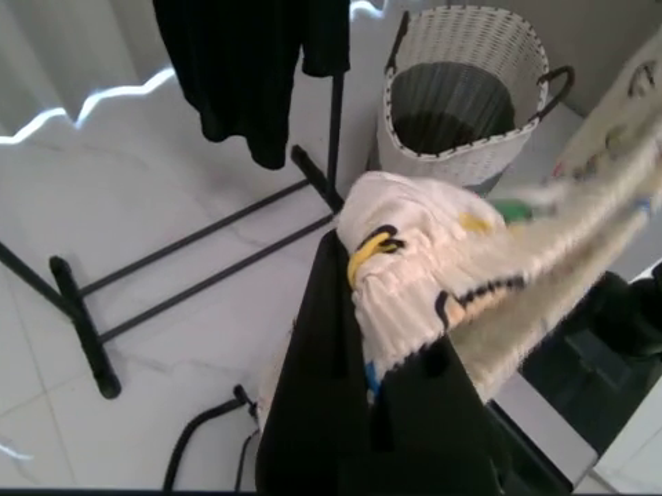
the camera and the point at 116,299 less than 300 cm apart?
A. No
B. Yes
B
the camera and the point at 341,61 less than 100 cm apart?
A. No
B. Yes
B
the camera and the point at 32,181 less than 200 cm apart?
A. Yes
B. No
A
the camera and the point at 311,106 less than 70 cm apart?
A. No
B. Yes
A
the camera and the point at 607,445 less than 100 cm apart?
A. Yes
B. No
A
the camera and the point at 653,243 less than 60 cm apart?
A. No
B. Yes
A
